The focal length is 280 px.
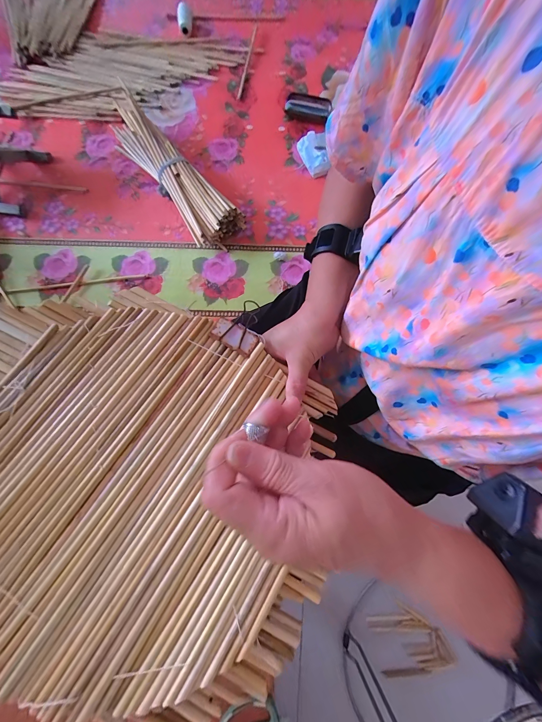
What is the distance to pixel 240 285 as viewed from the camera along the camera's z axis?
78.3 centimetres

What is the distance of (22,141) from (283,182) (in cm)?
81.6

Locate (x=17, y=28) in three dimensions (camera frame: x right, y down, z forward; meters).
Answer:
(-0.848, -1.112, 0.926)

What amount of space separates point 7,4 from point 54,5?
5.50 inches

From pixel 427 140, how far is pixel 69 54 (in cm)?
134.5

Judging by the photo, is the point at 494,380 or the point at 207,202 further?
the point at 207,202

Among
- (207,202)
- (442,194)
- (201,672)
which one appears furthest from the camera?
(207,202)

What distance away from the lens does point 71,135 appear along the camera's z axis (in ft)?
2.771

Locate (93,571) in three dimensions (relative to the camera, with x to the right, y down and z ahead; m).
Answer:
(-0.152, 0.181, 0.238)

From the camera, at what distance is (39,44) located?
0.883 metres

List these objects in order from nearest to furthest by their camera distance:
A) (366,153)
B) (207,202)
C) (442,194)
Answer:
(442,194), (366,153), (207,202)

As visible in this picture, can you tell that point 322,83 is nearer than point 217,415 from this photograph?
No

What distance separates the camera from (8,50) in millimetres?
978

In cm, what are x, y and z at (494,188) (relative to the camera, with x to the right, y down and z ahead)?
(12.3, -9.5, 15.3)

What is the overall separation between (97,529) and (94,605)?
0.186 ft

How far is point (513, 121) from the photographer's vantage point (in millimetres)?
141

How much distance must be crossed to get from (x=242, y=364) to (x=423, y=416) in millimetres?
196

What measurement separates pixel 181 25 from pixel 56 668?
1.646 meters

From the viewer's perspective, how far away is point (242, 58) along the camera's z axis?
0.967 meters

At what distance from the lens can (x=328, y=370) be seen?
0.366m

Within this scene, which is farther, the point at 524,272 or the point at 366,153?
the point at 366,153

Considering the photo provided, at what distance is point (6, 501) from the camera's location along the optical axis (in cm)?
24.5

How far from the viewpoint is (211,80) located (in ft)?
3.090
